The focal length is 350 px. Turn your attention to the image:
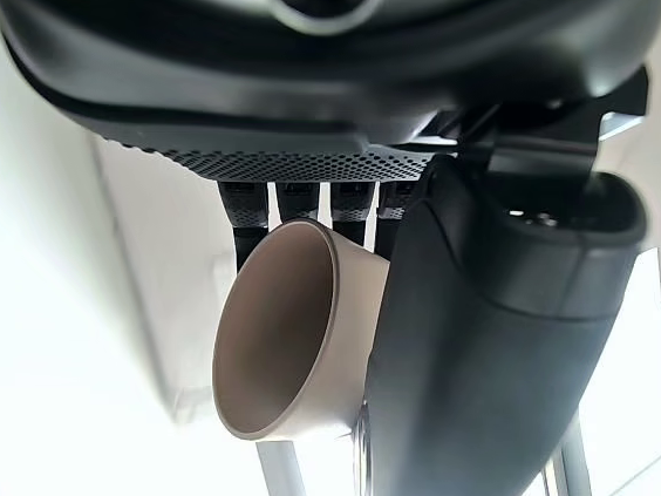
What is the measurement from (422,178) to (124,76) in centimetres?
5.3

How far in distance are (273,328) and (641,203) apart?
0.124 m

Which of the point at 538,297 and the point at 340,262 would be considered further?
the point at 340,262

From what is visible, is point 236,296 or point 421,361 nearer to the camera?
point 421,361

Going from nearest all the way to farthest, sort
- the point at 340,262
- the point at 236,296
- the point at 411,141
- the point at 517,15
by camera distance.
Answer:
the point at 517,15 → the point at 411,141 → the point at 340,262 → the point at 236,296

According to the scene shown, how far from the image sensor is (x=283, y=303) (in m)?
0.150

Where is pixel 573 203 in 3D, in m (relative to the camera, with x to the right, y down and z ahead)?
(0.039, -0.007, 0.057)

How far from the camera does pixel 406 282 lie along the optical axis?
0.068m

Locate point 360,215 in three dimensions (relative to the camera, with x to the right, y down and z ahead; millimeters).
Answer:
(13, -15, 160)

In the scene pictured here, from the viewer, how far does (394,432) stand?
0.078 m

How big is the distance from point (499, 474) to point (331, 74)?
0.080m

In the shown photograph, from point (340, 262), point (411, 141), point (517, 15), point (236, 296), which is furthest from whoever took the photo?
point (236, 296)

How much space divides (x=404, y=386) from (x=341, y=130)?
0.052 meters

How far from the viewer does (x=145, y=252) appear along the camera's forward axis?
78.9 cm

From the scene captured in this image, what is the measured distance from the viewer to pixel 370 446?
0.279 feet

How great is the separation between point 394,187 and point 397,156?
0.224ft

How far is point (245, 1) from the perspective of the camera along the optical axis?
4.8cm

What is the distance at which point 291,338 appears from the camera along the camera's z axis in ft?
0.492

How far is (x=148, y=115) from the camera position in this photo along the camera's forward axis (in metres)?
0.063

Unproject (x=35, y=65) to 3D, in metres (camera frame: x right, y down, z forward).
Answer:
(-0.049, -0.031, 0.059)

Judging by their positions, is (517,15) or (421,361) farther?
(421,361)

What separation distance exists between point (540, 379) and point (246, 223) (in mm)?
131

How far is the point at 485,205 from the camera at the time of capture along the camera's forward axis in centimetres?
5.4
